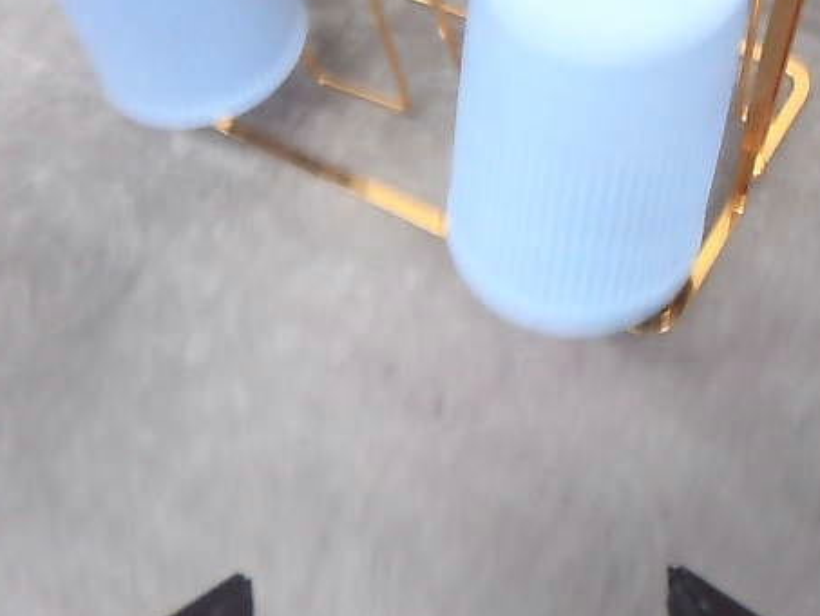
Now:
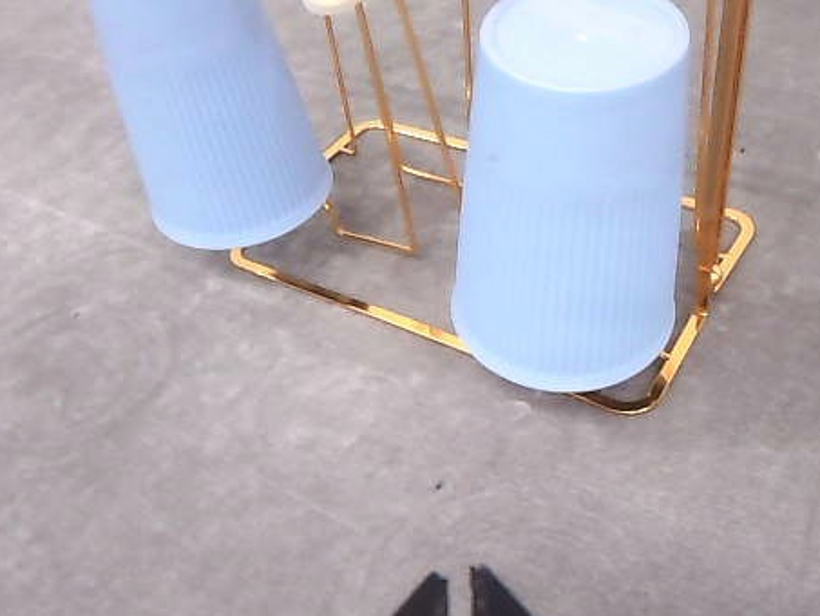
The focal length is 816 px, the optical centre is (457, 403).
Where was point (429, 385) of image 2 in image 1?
[427, 287]
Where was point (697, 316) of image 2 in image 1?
[732, 212]
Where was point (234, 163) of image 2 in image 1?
[186, 27]
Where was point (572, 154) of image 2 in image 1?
[597, 101]
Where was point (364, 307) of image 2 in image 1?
[353, 185]
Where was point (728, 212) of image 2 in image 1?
[781, 62]
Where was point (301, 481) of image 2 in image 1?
[292, 399]
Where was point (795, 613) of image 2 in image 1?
[804, 567]
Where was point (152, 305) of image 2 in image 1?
[115, 172]
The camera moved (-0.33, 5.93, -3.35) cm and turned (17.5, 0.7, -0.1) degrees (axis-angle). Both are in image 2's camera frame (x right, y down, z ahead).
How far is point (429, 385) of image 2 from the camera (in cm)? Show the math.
Same point in image 1: (427, 287)
Lens distortion: small
Without the rotation = (427, 287) rotated by (-17.5, -0.7, 0.1) degrees = (417, 538)
Shift in y = 538 − 385 = 153 px
Pixels from centre = 538 − 403 = 135 px
Depth = (focal length × move down − pixels from centre × move ahead) ÷ shift = (816 × 5.93 − 135 × (-3.35)) ÷ 153 = (4838.88 − (-452.25)) ÷ 153 = 5291.13 ÷ 153 = 34.6 cm
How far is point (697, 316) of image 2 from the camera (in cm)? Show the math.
Same point in image 1: (732, 212)
Lens distortion: small
Without the rotation = (732, 212) rotated by (-17.5, -0.7, 0.1) degrees = (715, 465)
Shift in y = 465 − 316 = 149 px
Pixels from centre = 465 − 403 = 62 px
Depth = (focal length × move down − pixels from centre × move ahead) ÷ shift = (816 × 5.93 − 62 × (-3.35)) ÷ 149 = (4838.88 − (-207.7)) ÷ 149 = 5046.58 ÷ 149 = 33.9 cm
